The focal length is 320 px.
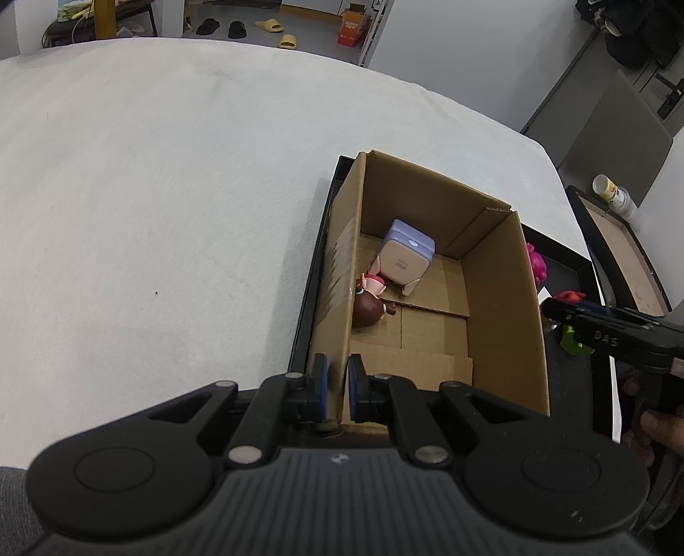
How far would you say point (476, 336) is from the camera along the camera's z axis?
281 mm

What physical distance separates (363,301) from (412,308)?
0.07 meters

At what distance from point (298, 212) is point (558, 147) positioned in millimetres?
1379

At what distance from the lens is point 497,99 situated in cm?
130.1

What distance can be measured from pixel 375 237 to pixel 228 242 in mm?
141

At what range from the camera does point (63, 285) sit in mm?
213

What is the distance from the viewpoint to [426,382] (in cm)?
25.4

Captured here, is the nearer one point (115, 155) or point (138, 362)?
point (138, 362)

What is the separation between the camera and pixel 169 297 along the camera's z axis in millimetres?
241

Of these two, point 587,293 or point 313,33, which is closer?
point 587,293

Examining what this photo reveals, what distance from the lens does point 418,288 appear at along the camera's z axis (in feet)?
0.98

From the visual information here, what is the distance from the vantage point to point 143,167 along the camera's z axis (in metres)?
0.30

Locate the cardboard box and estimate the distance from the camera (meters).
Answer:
(505,308), 0.251 meters

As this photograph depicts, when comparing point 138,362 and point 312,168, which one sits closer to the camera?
point 138,362

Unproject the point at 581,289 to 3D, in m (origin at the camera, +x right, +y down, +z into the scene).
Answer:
(0.381, 0.003, 0.394)

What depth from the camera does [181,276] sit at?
0.25 metres

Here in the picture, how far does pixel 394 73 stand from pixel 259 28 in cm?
107.8

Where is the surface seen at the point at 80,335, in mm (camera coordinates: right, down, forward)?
(-217, 41, 201)
